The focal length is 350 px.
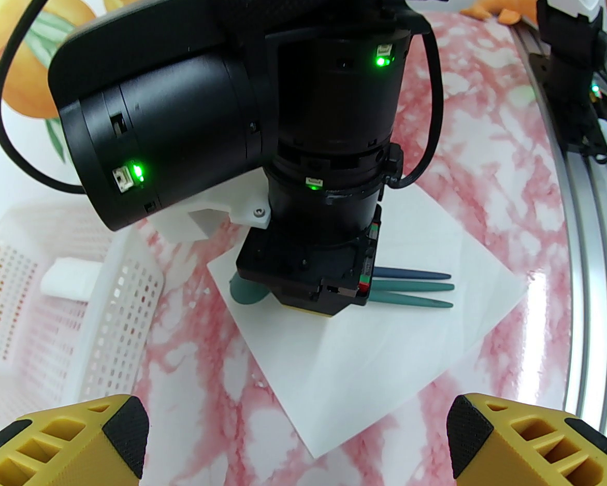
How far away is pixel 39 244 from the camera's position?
0.397 meters

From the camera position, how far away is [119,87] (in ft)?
0.249

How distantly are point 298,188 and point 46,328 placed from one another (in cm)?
41.3

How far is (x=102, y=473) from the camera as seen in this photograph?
0.197ft

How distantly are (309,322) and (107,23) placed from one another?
0.243m

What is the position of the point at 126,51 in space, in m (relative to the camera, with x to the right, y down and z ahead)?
(-0.045, -0.050, 0.070)

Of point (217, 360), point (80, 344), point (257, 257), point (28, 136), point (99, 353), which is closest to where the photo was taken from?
point (257, 257)

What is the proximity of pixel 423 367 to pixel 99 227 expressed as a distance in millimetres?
319

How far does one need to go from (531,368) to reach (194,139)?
0.253 meters

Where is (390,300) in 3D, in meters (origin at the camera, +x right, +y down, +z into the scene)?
(0.066, 0.043, 0.256)

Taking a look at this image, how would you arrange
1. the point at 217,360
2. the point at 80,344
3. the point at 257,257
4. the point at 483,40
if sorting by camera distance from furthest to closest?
the point at 483,40
the point at 217,360
the point at 80,344
the point at 257,257

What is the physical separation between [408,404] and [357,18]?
8.98 inches

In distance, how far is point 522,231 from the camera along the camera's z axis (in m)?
0.252

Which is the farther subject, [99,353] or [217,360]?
[217,360]

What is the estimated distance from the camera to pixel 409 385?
8.75 inches

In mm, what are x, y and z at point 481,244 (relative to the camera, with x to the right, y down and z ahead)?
(146, 1, 260)

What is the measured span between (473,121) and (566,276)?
0.630 ft

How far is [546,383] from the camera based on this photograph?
7.41 inches

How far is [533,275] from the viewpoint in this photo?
23.2cm

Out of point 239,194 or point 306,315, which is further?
point 306,315

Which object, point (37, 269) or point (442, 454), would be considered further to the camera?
point (37, 269)

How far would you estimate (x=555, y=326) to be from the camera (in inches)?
8.10

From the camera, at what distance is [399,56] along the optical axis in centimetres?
10.5
